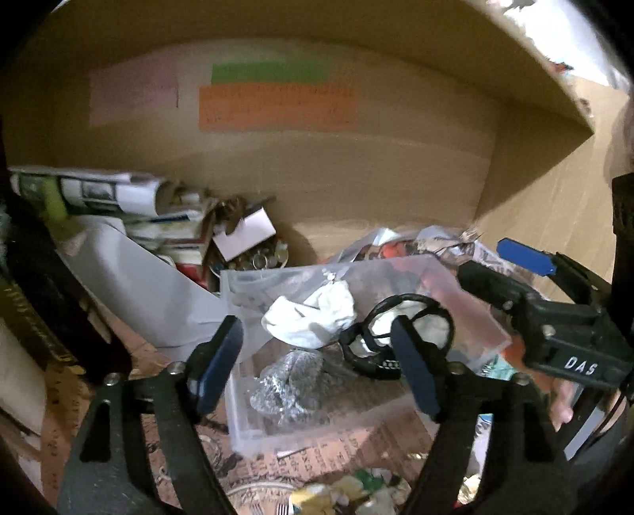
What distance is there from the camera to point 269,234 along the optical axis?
0.286 metres

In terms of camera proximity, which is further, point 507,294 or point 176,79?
point 176,79

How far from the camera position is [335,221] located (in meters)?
0.384

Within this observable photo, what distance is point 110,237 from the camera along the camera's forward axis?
0.537 feet

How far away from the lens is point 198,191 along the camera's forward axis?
0.925 ft

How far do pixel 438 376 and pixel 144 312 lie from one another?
0.798 feet

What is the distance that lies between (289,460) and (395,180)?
1.286 ft

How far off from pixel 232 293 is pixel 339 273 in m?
0.109

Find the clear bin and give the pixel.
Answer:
[238,396]

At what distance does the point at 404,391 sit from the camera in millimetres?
206

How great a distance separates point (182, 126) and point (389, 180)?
0.314 m

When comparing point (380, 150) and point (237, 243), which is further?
point (380, 150)

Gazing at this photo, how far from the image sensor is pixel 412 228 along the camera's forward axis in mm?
430

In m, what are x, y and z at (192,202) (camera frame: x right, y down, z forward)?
(-0.144, -0.063, 0.250)

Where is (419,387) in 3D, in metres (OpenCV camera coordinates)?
(0.038, 0.049, 0.075)

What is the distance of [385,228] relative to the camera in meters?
0.411

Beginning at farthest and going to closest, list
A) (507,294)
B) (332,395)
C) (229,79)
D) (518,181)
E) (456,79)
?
(518,181)
(456,79)
(229,79)
(332,395)
(507,294)

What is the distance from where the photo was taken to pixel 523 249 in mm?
148

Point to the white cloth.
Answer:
(313, 317)
